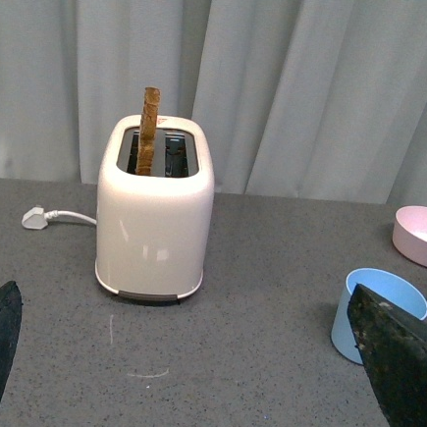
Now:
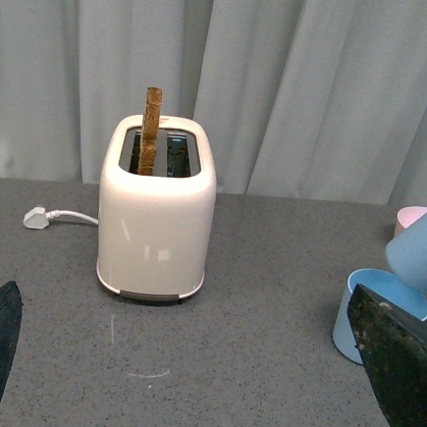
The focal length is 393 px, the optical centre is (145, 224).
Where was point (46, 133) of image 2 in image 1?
[45, 133]
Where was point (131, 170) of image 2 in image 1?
[129, 170]
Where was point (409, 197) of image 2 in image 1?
[408, 196]
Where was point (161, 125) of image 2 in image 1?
[159, 125]
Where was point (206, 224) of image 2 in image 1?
[204, 224]
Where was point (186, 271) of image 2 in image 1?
[185, 271]
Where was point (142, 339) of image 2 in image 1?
[141, 339]
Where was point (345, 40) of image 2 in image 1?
[343, 40]
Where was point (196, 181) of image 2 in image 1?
[194, 181]
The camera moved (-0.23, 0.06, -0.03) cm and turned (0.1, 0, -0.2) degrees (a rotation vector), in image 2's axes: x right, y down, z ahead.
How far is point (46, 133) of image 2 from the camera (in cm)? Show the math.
In image 1: (45, 133)
Lens distortion: small
Corrected for the turn = (45, 133) rotated by (-0.1, 0, 0.2) degrees = (45, 133)
Parallax in x = 45 - 46 = -1 px, too small to triangulate
Depth ≈ 69.6 cm
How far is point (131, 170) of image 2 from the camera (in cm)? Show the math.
In image 1: (129, 170)
Lens distortion: small
Corrected for the turn = (129, 170) rotated by (-0.1, 0, 0.2) degrees = (129, 171)
Parallax in x = 129 - 131 = -2 px, too small to triangulate
Depth ≈ 44.3 cm
